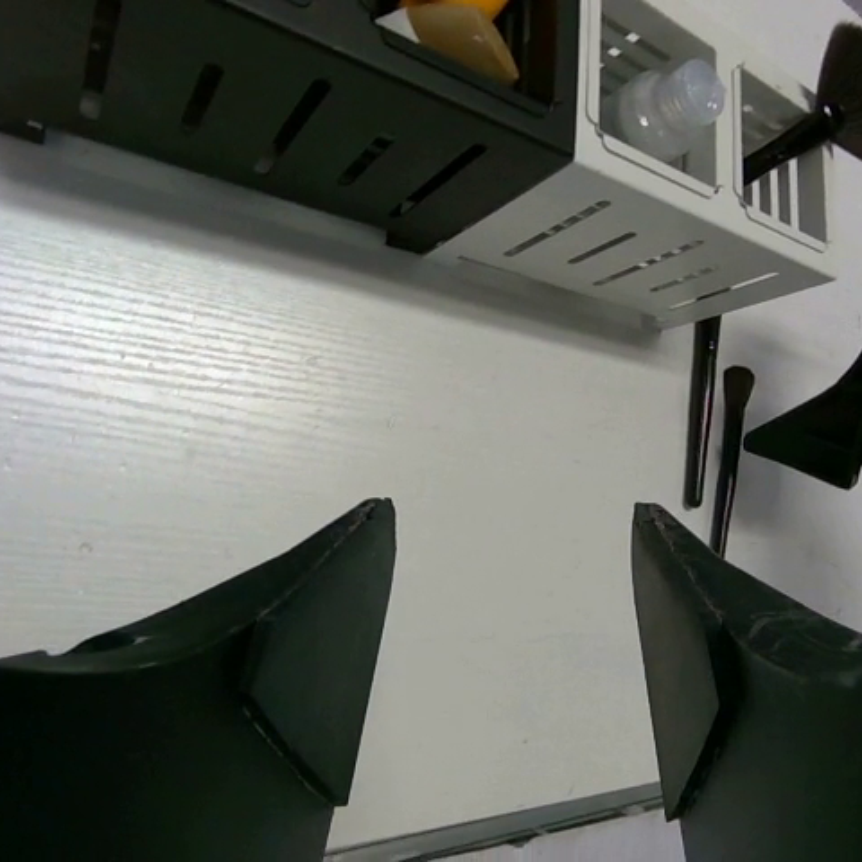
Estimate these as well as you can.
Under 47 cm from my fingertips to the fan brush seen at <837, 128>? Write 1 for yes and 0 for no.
1
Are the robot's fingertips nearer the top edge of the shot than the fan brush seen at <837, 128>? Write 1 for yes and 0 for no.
0
